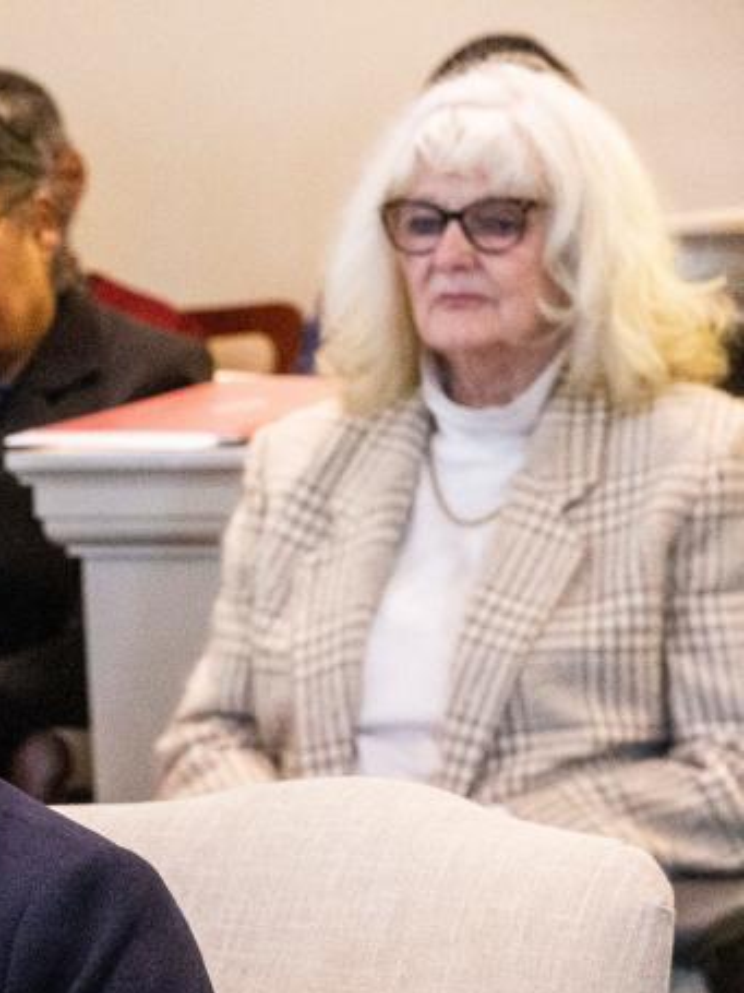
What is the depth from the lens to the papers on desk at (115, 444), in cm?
655.5
